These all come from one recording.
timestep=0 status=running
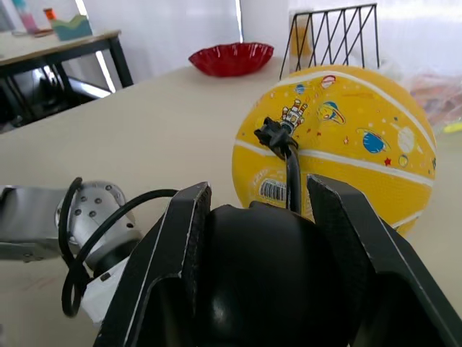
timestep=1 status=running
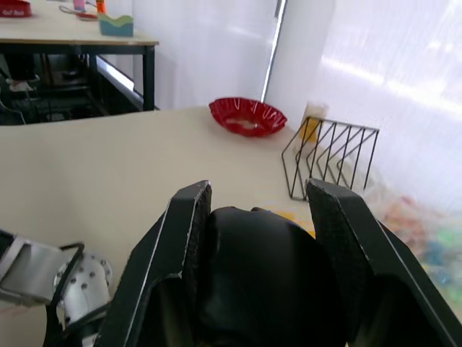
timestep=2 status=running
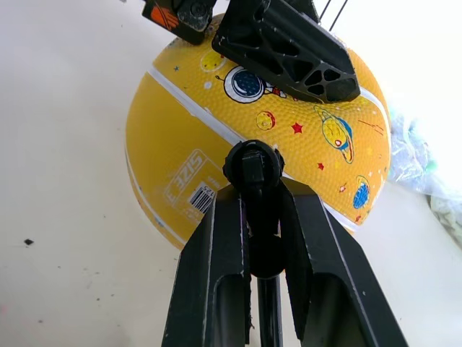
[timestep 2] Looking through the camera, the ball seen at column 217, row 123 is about 0.122 meters away.
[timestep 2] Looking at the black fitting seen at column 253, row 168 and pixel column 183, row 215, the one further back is pixel column 183, row 215.
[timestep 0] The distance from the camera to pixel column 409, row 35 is 0.649 meters.
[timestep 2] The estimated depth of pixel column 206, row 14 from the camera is 0.123 meters.
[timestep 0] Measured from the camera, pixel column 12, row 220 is 0.225 meters away.
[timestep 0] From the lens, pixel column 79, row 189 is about 0.245 meters away.
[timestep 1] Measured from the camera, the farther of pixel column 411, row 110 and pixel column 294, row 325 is pixel column 411, row 110.
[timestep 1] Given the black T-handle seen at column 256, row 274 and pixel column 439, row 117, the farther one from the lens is pixel column 439, row 117.
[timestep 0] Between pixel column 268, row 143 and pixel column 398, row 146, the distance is 0.085 meters.
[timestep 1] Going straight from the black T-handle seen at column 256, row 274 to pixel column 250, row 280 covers 0.002 meters.
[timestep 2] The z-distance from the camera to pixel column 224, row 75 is 0.127 meters.
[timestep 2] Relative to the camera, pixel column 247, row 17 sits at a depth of 0.103 meters.
